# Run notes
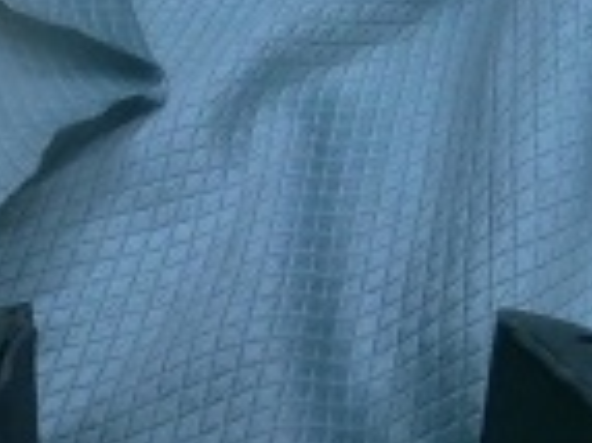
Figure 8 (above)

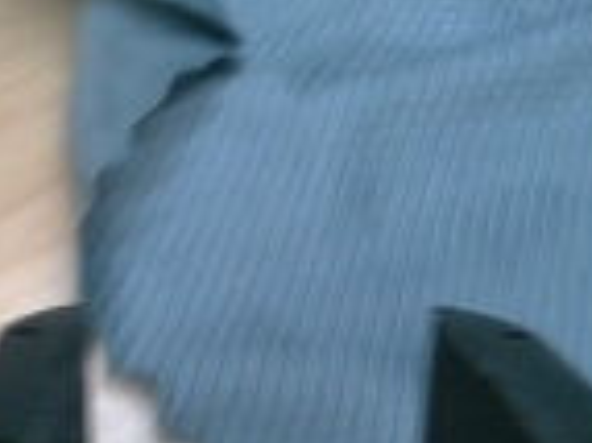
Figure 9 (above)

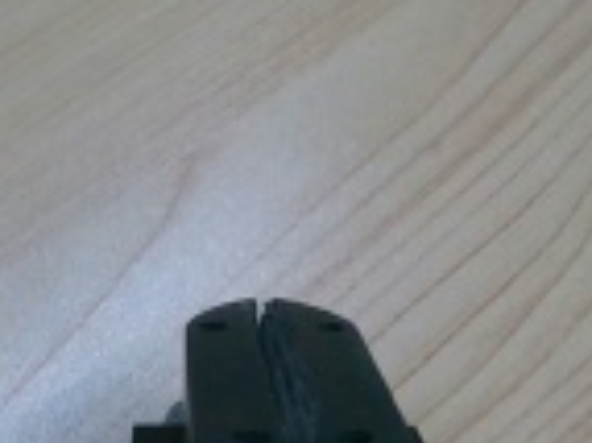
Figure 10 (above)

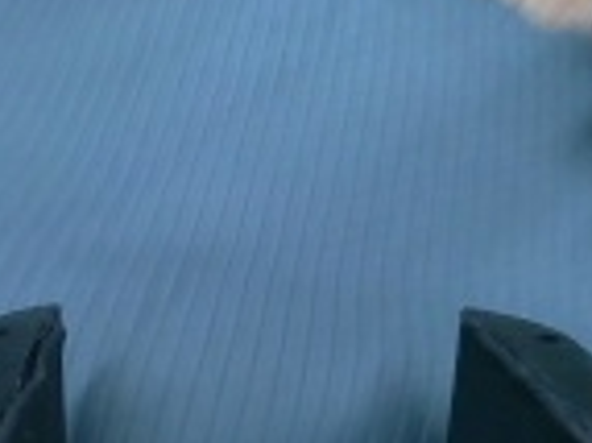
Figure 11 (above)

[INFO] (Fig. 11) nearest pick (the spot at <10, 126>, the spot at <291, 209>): The spot at <291, 209>.
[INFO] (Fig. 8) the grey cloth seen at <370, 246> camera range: 127 mm.
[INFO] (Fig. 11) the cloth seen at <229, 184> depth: 134 mm.
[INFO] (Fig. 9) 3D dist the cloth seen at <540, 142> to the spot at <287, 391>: 75 mm.
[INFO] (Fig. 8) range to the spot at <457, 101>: 143 mm.
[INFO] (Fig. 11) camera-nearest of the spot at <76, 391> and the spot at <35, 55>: The spot at <76, 391>.
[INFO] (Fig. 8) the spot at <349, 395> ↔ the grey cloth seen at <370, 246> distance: 23 mm.
